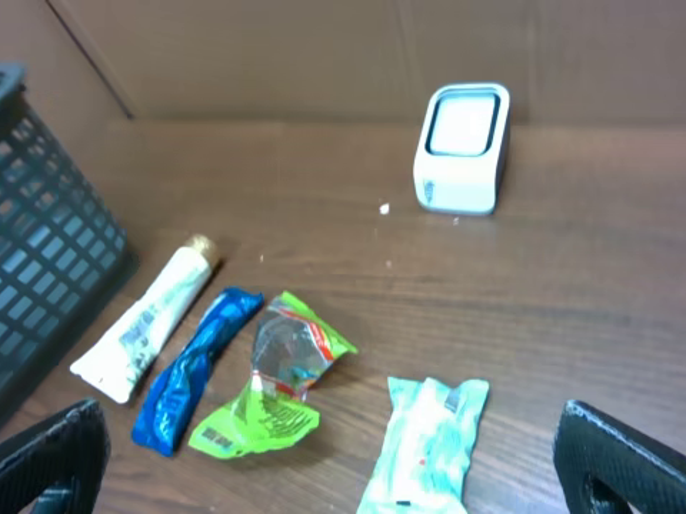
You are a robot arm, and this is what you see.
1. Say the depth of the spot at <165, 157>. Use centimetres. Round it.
82 cm.
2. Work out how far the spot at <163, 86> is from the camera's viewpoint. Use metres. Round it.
0.86 m.
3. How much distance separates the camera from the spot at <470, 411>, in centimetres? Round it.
37 cm.
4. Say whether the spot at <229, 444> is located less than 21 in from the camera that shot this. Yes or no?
Yes.
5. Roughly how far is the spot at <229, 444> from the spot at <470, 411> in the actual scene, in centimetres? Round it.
21 cm.
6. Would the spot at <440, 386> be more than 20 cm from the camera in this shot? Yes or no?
Yes.
